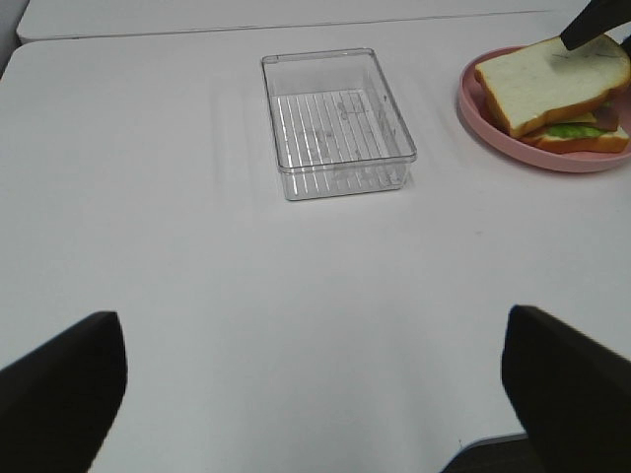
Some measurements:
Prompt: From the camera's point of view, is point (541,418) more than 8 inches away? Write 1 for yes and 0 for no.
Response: 0

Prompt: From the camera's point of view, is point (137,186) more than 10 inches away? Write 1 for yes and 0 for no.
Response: 1

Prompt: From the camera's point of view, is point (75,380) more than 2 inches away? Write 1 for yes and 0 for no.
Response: 1

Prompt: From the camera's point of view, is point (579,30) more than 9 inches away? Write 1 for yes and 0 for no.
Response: 1

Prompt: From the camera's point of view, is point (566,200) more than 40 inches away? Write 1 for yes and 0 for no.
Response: 0

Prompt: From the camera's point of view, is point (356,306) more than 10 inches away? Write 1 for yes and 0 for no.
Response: 1

